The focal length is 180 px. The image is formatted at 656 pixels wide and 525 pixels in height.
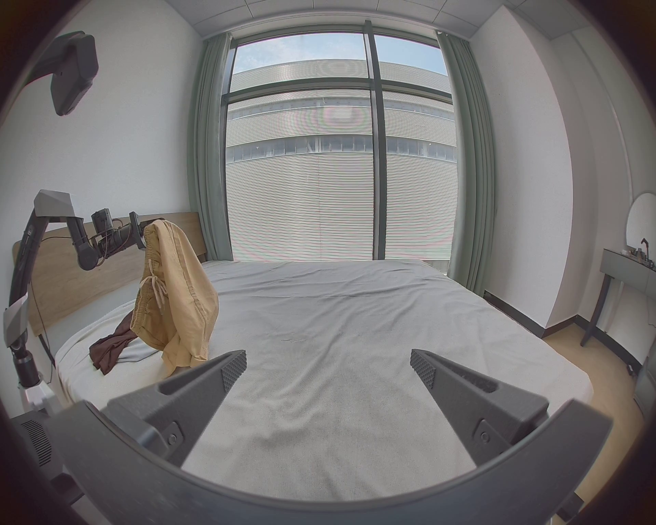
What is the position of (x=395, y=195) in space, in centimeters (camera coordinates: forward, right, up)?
(139.1, 57.5, 57.0)

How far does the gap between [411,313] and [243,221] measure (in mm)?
1561

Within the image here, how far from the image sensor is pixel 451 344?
1.475 feet

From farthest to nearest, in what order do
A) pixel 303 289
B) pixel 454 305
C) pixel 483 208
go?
pixel 483 208 > pixel 303 289 > pixel 454 305

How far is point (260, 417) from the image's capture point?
0.283 metres

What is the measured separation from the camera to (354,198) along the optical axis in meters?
1.508

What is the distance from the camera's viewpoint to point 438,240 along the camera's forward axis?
1.459 meters

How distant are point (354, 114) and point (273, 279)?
158.2cm

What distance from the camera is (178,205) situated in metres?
1.210

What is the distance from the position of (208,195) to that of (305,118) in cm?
110.4

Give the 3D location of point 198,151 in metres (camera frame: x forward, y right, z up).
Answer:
(1.185, -1.148, 0.989)

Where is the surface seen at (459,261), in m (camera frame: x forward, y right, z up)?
(1.365, 1.188, 0.015)

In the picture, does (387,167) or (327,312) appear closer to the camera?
(327,312)

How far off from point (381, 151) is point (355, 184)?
14.16 inches

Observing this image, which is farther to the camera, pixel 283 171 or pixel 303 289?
pixel 283 171

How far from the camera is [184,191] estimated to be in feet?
4.142

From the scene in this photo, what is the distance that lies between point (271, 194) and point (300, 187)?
0.272 meters

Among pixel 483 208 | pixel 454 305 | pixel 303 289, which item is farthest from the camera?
pixel 483 208

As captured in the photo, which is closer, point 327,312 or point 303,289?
point 327,312

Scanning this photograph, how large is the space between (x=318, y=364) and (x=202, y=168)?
173.1cm

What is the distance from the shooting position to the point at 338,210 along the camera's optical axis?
1.534m

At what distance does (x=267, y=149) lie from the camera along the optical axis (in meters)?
1.391

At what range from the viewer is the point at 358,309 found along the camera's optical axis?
718 mm
